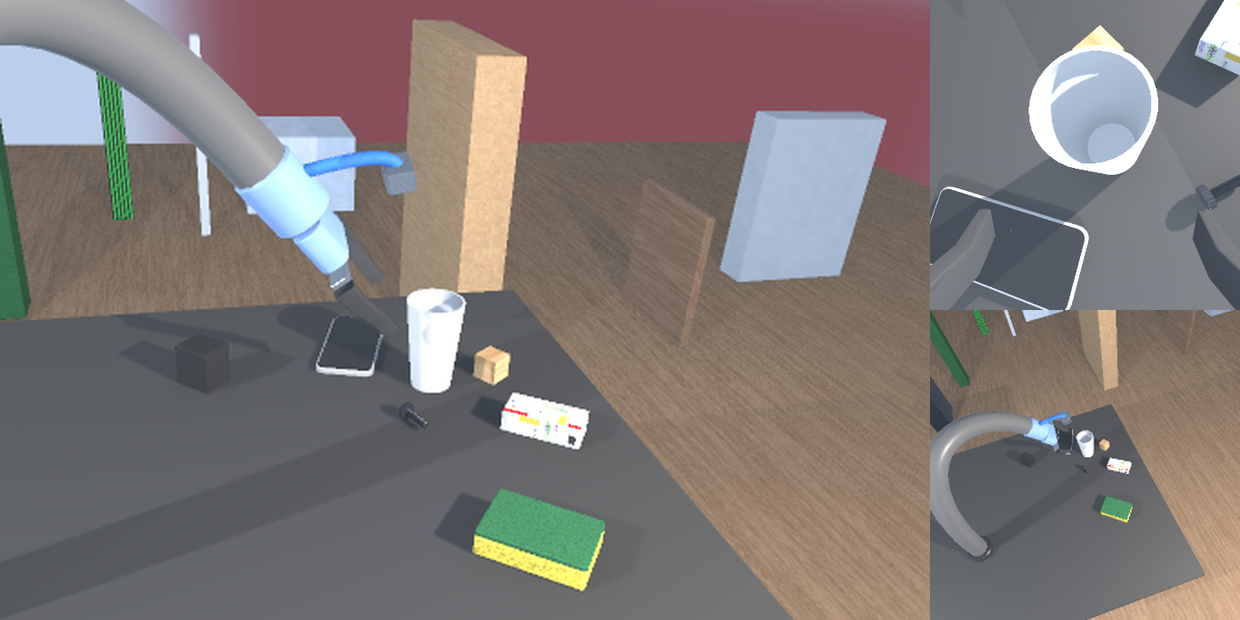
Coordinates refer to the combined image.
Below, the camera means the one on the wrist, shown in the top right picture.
How far into the scene is the bolt located at [1220, 189], counting from the camera, in millimetres? 227 millimetres
Would the cup located at [1094, 109] be more than 500 millimetres from the camera in this shot? Return a boolean. false
For this image, determine the depth of the point at [1025, 289]. [millimetres] 245 millimetres
Do you think the point at [1044, 111] or the phone located at [1018, 251] is closer to the camera? the point at [1044, 111]
What's the z-distance of the point at [1107, 5] from the camera, in millimetres? 286 millimetres
Length of the straight line joining the bolt located at [1220, 189] and the point at [1057, 184], in millimetres? 130 millimetres
Please report the distance between the lens and the point at [1158, 78]. [millimetres] 264 millimetres
Camera-to-point at [1057, 184] range, in millimetres? 264 millimetres
